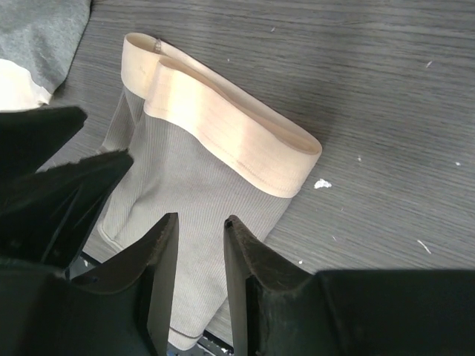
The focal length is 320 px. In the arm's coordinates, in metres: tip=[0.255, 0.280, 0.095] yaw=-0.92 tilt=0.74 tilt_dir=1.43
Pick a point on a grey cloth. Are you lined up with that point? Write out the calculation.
Grey cloth: at (179, 181)
Where the gripper would land, going straight down: (253, 181)
Error right in the picture ≈ -0.071 m
Error up in the picture ≈ -0.021 m
Picture right, in the arm's axes = (cos(yaw), sin(yaw)) = (cos(-0.92), sin(-0.92)) = (0.606, -0.796)
Picture up, in the arm's axes = (-sin(yaw), cos(yaw)) = (0.796, 0.606)
Move = error right · picture right + error up · picture up = -0.071 · (0.606, -0.796) + (-0.021) · (0.796, 0.606) = (-0.060, 0.044) m
Goal = tip + move = (0.255, 0.280) + (-0.060, 0.044) = (0.195, 0.324) m
Distance to move = √((-0.060)² + 0.044²) = 0.074 m
Lined up (within 0.02 m)? 0.074 ≥ 0.02, so no
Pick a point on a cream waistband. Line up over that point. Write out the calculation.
Cream waistband: at (269, 150)
Where the gripper would land, going straight down: (253, 181)
Error right in the picture ≈ 0.008 m
Error up in the picture ≈ 0.020 m
Picture right, in the arm's axes = (cos(yaw), sin(yaw)) = (cos(-0.92), sin(-0.92)) = (0.606, -0.796)
Picture up, in the arm's axes = (-sin(yaw), cos(yaw)) = (0.796, 0.606)
Move = error right · picture right + error up · picture up = 0.008 · (0.606, -0.796) + 0.020 · (0.796, 0.606) = (0.021, 0.006) m
Goal = tip + move = (0.255, 0.280) + (0.021, 0.006) = (0.276, 0.286) m
Distance to move = √(0.021² + 0.006²) = 0.022 m
Already lined up (within 0.02 m)? 0.022 ≥ 0.02, so no
